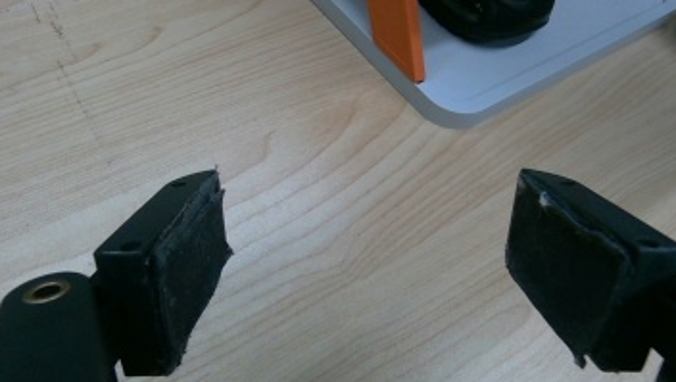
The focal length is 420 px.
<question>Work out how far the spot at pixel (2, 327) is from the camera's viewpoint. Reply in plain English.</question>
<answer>Looking through the camera, the spot at pixel (2, 327) is about 2.4 inches away.</answer>
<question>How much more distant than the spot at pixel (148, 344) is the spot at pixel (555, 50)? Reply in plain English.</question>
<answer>How much farther the spot at pixel (555, 50) is than the spot at pixel (148, 344) from the camera: 7.3 inches.</answer>
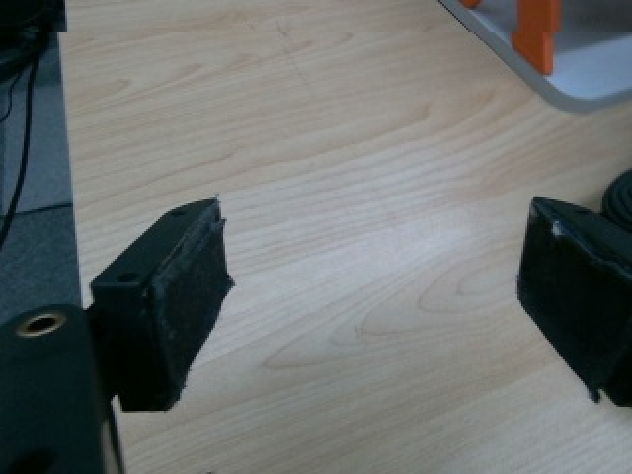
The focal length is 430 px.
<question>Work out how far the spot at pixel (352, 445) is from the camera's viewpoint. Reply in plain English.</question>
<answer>Looking through the camera, the spot at pixel (352, 445) is about 6.6 inches away.</answer>
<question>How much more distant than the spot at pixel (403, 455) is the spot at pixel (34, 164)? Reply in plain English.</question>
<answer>How much farther the spot at pixel (34, 164) is than the spot at pixel (403, 455) from the camera: 40.2 inches.</answer>
